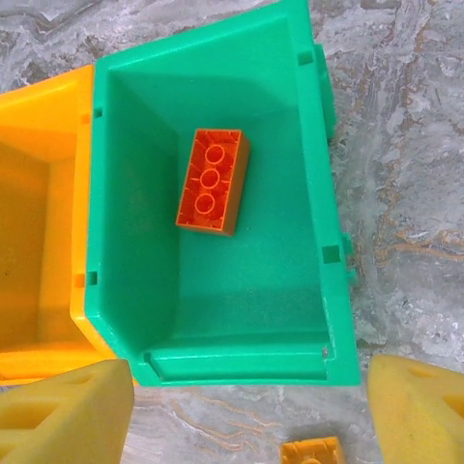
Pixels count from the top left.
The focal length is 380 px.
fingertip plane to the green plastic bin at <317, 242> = 6.4 cm
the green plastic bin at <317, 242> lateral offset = right 2.8 cm
